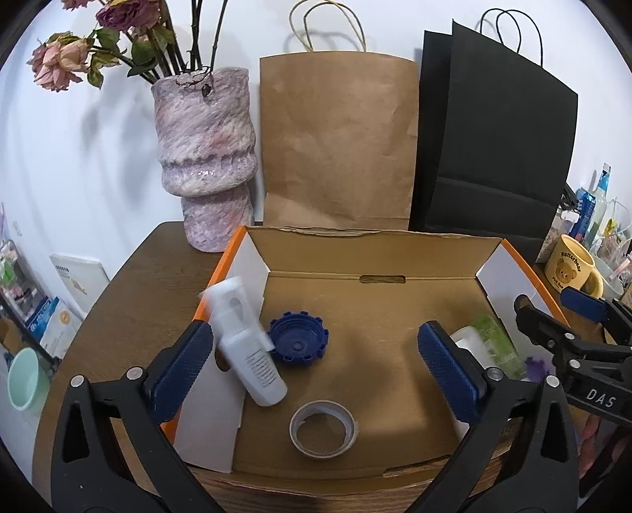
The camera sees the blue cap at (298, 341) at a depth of 19.5 centimetres.
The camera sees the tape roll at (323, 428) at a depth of 14.6 centimetres.
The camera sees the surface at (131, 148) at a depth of 33.1 centimetres.
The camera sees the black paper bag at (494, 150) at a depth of 21.5 centimetres.
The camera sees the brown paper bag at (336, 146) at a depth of 27.5 centimetres.
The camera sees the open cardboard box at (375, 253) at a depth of 26.5 centimetres.
